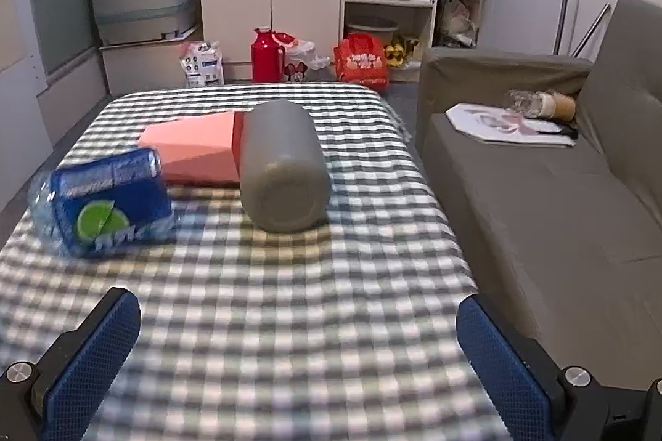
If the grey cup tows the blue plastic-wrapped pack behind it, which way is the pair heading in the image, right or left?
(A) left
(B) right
(B) right
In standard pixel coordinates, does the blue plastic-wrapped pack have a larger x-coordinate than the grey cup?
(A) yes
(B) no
(B) no
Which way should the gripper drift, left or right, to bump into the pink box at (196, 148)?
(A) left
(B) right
(A) left
